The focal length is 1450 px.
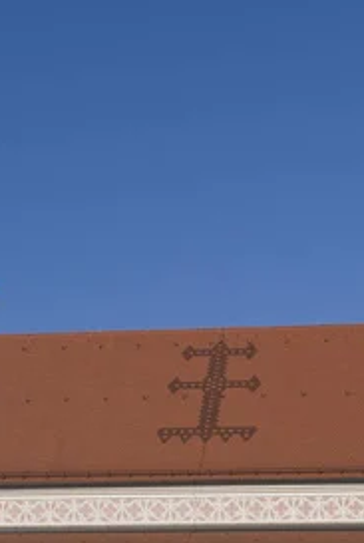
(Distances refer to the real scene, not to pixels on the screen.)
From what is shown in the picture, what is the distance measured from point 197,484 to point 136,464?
6.20ft

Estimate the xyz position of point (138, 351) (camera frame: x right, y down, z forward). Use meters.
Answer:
(-1.32, 2.40, 43.81)

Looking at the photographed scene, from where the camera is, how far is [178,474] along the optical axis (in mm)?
39356

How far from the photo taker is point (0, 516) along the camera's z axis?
40.1 metres

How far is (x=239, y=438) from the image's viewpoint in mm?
40208

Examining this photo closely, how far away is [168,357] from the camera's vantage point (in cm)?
4332

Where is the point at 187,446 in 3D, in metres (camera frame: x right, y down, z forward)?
(0.17, 4.87, 40.25)

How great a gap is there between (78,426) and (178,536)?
4.86m

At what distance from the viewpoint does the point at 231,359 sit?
141 ft

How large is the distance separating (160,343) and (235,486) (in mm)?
6482

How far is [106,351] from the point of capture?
43985 millimetres

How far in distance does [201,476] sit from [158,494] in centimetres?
131

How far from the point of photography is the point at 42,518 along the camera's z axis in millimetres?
39799

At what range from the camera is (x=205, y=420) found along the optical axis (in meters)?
41.0

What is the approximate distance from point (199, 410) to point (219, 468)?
8.26ft

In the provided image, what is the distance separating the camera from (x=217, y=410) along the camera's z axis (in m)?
41.2

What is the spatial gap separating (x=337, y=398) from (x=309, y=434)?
1664mm

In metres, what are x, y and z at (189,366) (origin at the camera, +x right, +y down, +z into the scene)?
(0.24, 2.83, 42.84)
